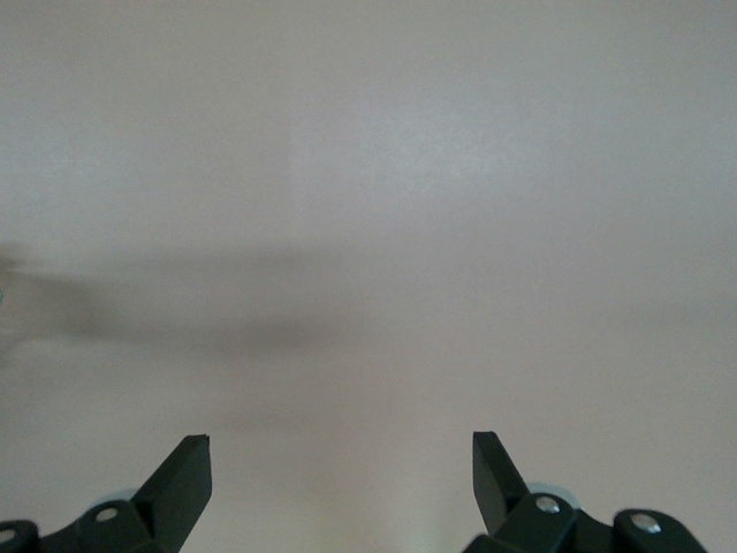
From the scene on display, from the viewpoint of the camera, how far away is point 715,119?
53.5cm

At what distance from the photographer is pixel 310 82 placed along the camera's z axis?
0.514 meters

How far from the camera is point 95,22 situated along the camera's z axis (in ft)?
1.630

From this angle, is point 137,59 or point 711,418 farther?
point 711,418

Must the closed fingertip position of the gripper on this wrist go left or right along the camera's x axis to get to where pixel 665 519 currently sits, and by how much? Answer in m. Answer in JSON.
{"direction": "right", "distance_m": 0.075}

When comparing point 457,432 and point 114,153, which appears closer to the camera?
point 114,153

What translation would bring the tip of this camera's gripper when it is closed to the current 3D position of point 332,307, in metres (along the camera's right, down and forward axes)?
(-0.038, -0.024, 0.400)

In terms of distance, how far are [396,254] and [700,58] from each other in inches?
16.80

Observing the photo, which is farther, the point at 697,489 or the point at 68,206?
the point at 697,489

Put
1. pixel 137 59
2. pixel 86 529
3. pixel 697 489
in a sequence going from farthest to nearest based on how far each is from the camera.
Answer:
pixel 697 489 → pixel 137 59 → pixel 86 529

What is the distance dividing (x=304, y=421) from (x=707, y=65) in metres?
0.661

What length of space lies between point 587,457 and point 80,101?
0.789 m

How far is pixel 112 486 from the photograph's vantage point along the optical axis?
1.966ft

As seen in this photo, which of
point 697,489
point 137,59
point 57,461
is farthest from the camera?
point 697,489

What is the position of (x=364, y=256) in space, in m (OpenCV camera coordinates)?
(-0.008, -0.027, 0.553)

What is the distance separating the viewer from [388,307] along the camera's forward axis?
566 millimetres

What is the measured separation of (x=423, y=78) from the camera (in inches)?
20.37

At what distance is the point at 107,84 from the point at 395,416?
535mm

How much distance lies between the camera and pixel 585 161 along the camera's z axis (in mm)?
540

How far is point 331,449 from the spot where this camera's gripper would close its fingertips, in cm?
47.0

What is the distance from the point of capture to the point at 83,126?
51.6cm

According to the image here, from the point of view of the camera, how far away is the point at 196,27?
50.0 centimetres

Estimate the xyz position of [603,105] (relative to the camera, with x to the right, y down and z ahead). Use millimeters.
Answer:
(278, -207, 529)

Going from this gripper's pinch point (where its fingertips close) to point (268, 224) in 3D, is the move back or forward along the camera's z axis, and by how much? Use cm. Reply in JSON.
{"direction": "forward", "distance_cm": 37.9}

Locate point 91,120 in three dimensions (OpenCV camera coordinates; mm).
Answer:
(-327, -184, 515)

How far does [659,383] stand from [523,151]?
14.33 inches

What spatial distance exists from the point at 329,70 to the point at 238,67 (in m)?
0.105
